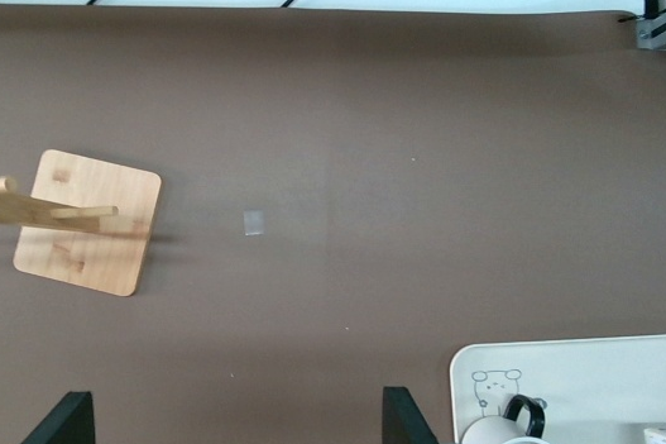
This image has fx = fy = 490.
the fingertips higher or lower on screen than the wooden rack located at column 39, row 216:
lower
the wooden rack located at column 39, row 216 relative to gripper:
left: 216 millimeters; up: 34 millimeters; forward: 313 millimeters
